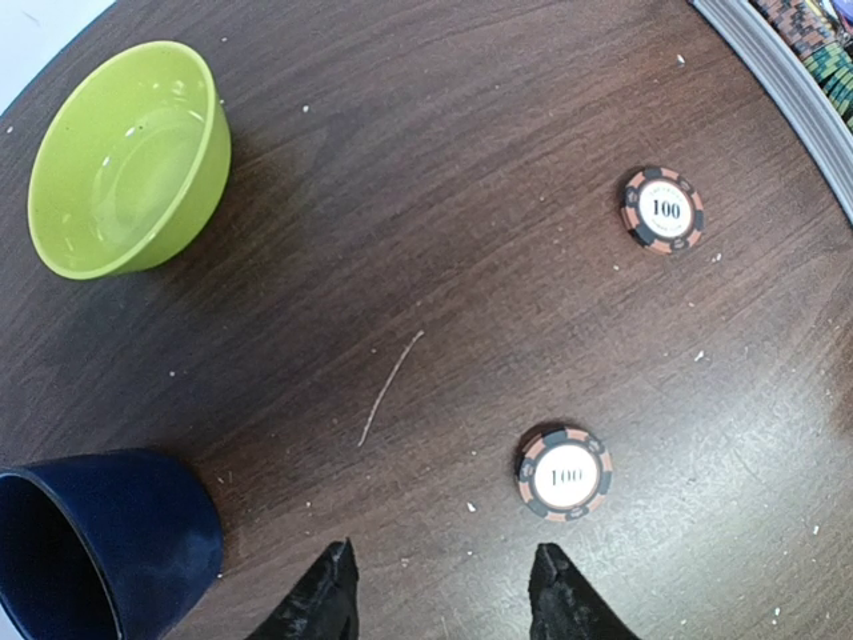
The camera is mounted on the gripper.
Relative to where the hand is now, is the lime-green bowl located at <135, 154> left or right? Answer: Left
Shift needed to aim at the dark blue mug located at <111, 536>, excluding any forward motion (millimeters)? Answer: Left 109 millimetres and down 20 millimetres
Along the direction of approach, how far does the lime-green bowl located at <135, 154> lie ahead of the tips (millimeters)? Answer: 144 millimetres
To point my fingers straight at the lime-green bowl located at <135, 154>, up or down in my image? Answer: Up
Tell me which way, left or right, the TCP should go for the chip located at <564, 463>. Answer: Right
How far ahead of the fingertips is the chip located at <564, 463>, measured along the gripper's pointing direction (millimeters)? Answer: 75 millimetres
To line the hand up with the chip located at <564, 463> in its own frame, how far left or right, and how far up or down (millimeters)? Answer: Right 50 millimetres and down 34 millimetres
